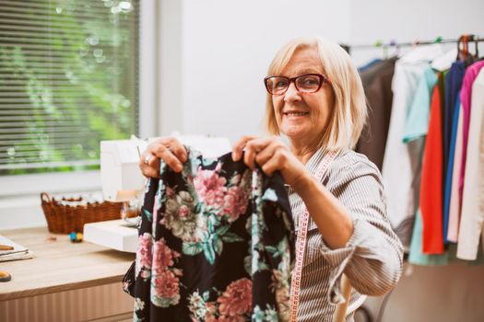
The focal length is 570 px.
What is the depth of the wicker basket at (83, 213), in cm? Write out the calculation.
Opposite edges: (41, 208), (121, 216)
Actual size ≈ 29.9 cm
Size in pixels = √((121 - 41)² + (216 - 208)²) = 80 px
Depth = focal length × actual size / size in pixels = 570 × 29.9 / 80 = 213.0 cm
